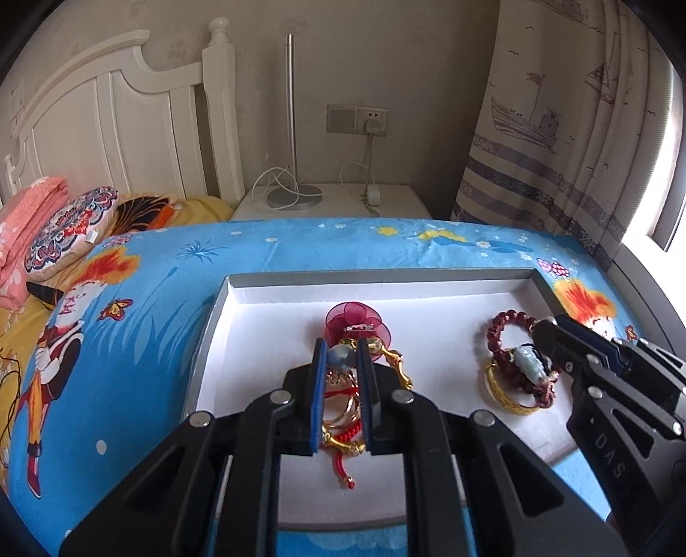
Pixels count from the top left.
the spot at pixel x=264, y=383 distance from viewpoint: 16 centimeters
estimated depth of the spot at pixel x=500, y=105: 40 centimeters
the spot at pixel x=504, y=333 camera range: 19 centimeters
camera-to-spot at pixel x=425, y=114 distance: 65 centimeters
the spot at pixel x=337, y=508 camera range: 10 centimeters
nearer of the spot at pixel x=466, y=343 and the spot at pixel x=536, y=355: the spot at pixel x=536, y=355
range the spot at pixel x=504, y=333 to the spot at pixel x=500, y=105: 52 centimeters
